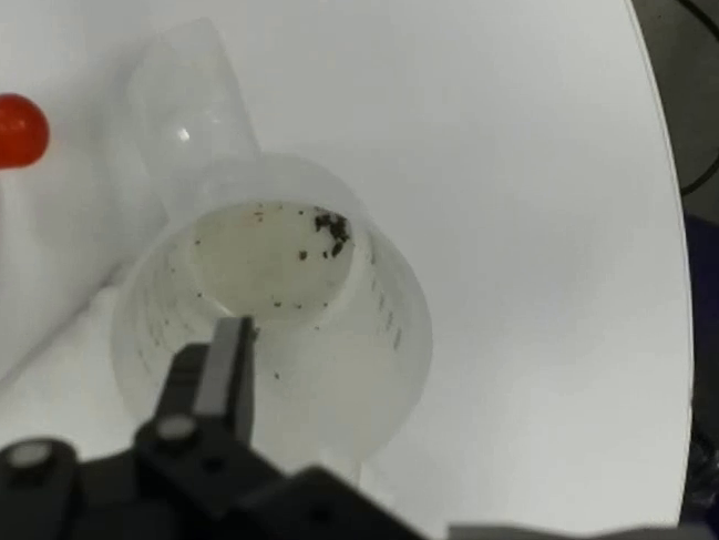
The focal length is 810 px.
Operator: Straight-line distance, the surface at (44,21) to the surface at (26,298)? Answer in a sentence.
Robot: The segment joining the surface at (44,21) and the surface at (26,298) has a length of 10.0 cm.
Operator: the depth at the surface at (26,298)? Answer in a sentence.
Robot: The depth of the surface at (26,298) is 29.5 cm.
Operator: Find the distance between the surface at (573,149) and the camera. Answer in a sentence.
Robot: From the viewpoint of this photo, the surface at (573,149) is 28.8 cm away.
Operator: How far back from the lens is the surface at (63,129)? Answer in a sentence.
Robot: The surface at (63,129) is at a depth of 27.5 cm.
